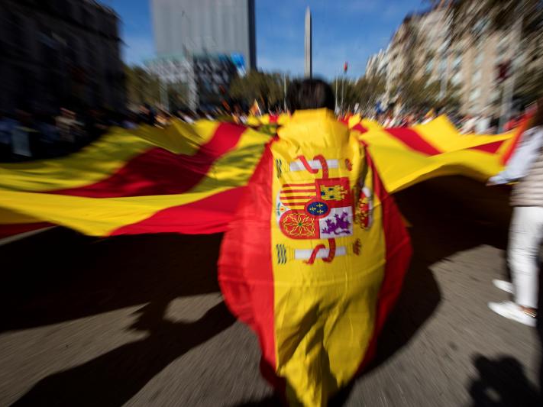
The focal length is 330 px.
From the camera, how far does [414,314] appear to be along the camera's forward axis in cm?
254

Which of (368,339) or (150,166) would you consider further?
(150,166)

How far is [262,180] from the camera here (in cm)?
169

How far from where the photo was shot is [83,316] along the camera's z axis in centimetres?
268

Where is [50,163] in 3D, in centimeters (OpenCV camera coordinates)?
(-196, -35, 297)

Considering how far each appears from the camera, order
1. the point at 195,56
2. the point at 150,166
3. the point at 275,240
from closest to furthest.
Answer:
the point at 275,240
the point at 150,166
the point at 195,56

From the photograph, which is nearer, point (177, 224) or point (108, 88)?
point (177, 224)

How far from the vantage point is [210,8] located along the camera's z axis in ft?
235

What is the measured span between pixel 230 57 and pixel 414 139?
78.3 meters

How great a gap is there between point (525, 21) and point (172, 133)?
29.9 ft

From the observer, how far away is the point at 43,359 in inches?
85.7

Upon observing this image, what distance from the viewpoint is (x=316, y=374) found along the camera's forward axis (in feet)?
5.21

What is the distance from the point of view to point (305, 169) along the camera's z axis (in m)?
1.57

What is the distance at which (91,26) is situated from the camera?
27035 millimetres

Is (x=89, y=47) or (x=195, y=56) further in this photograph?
(x=195, y=56)

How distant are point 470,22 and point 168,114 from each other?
10.2 metres

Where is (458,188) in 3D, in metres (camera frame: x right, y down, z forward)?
(1.98, -0.16, 3.45)

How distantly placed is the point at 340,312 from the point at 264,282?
40cm

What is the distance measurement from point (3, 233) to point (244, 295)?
58.2 inches

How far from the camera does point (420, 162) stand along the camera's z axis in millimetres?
2991

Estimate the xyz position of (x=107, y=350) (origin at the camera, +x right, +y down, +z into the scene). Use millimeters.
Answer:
(-1106, 988, 2258)

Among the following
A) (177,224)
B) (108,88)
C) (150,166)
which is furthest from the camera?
(108,88)

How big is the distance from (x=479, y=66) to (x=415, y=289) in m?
42.9
